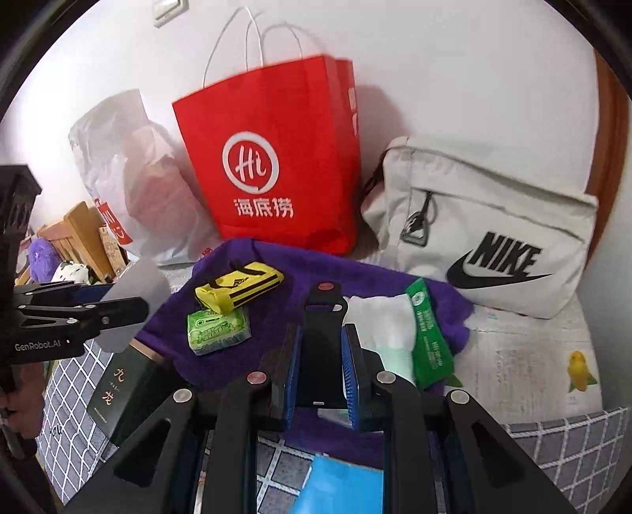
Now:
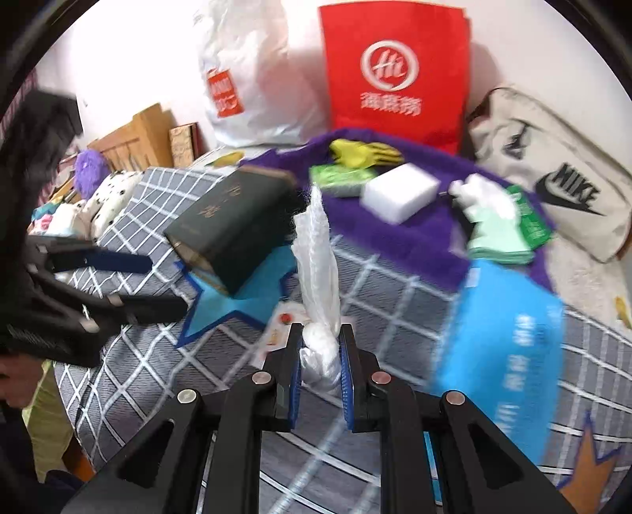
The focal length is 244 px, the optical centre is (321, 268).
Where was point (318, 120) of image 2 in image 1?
[204, 232]
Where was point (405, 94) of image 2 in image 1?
[273, 195]
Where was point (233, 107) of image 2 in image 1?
[123, 237]
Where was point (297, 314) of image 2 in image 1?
hidden
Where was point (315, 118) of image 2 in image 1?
[201, 230]
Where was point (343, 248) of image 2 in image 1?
hidden
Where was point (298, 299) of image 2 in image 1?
hidden
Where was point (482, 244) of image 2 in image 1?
hidden
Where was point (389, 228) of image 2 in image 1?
hidden
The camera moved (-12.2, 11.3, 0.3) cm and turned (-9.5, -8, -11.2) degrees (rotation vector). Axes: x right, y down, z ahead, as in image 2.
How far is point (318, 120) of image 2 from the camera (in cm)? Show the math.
Match in image 1: (204, 232)
Lens distortion: too large to triangulate
Depth ≈ 39.7 cm
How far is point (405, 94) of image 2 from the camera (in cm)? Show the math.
Match in image 1: (273, 195)
Lens distortion: too large to triangulate
Depth ≈ 28.0 cm
